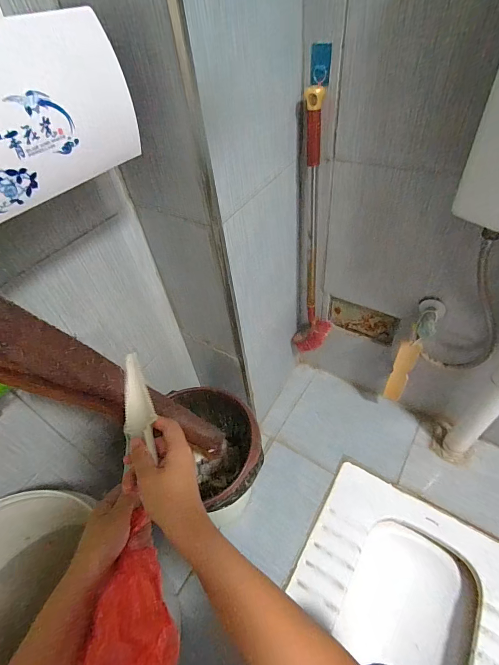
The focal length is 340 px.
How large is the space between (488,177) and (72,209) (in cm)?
53.7

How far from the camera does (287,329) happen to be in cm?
87.4

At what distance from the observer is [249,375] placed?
0.742 m

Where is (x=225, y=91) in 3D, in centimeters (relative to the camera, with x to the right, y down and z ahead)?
(-2.8, -28.0, 39.0)

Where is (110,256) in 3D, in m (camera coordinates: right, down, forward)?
(-0.224, -0.123, 0.542)

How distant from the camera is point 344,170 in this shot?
0.582 metres

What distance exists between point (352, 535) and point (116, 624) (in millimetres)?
574

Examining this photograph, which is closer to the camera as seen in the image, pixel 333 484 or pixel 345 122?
pixel 345 122

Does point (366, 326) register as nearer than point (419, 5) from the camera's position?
No

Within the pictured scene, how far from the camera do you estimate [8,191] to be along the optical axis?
288 mm

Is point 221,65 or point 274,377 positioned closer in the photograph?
point 221,65

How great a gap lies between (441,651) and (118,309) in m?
0.874

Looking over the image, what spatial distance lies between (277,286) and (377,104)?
353 millimetres

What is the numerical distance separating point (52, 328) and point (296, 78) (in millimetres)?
494

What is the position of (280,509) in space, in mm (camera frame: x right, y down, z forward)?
(72, 407, 772)

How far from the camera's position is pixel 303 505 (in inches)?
30.55

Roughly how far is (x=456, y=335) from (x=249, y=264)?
445mm

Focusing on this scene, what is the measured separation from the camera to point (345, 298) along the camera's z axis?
777 mm

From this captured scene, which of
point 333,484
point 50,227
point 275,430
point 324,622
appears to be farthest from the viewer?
point 275,430

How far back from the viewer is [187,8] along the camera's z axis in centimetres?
31.3

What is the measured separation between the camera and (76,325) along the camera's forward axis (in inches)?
21.10

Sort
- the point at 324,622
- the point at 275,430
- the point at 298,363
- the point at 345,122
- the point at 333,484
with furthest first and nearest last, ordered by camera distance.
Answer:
the point at 298,363 → the point at 275,430 → the point at 333,484 → the point at 324,622 → the point at 345,122

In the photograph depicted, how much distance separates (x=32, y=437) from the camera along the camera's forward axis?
53.9 centimetres
